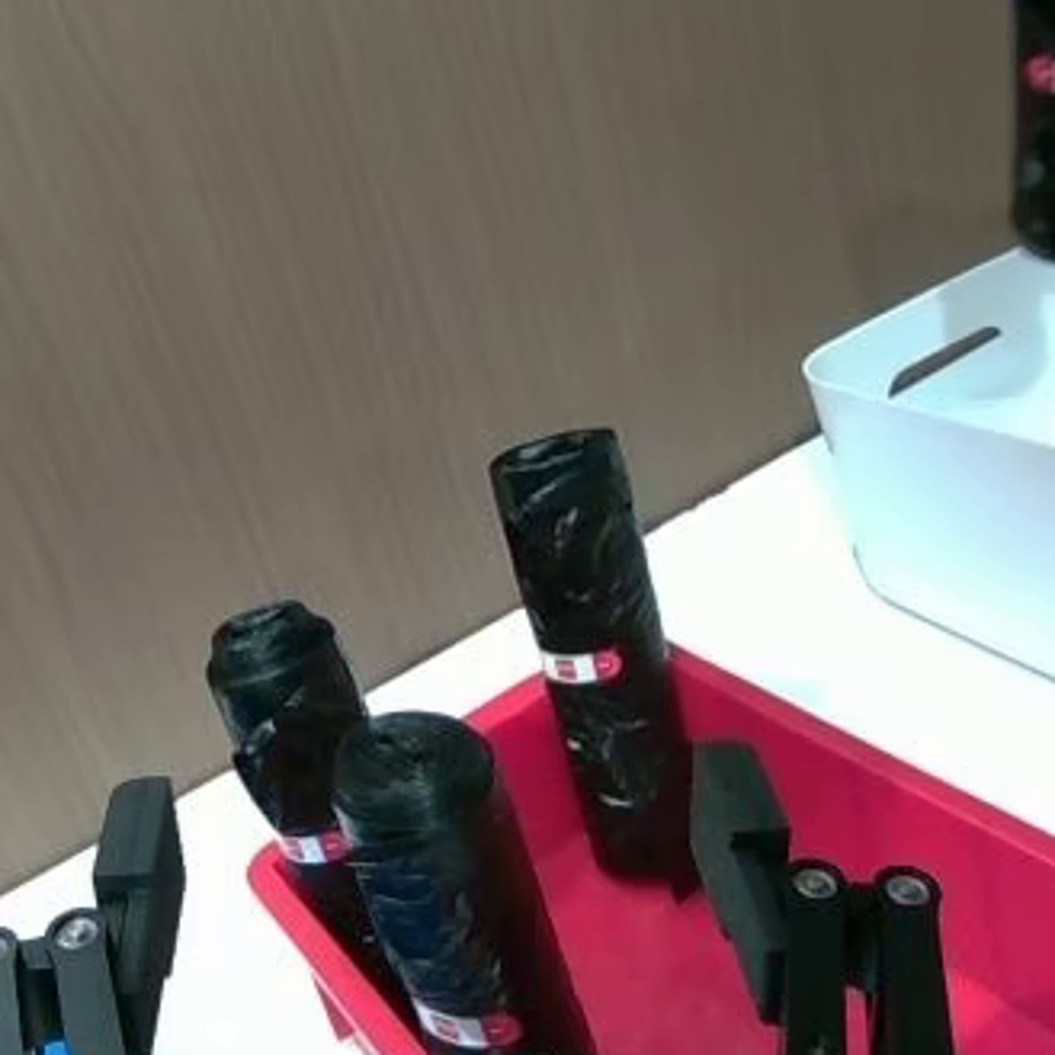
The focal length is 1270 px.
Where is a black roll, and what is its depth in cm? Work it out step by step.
Position in the image: (453, 899)
Edge pixels: (375, 924), (534, 872)
Size in the image = √((534 - 375)² + (924 - 872)²) = 167 px
Actual size ≈ 4.1 cm
Depth = focal length × actual size / size in the image = 1270 × 4.1 / 167 = 31.2 cm
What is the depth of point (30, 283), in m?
0.529
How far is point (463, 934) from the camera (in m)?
0.300
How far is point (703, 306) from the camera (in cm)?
69.1
